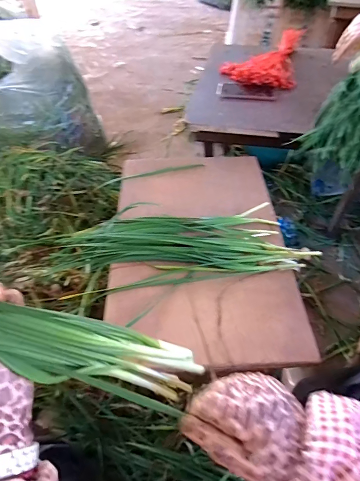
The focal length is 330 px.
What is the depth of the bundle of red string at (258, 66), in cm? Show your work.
Endpoints: (219, 68), (292, 67)
Actual size ≈ 24.1 cm
Size in the image = √((292 - 219)² + (68 - 67)²) = 73 px
Depth = focal length × actual size / size in the image = 330 × 24.1 / 73 = 108.9 cm
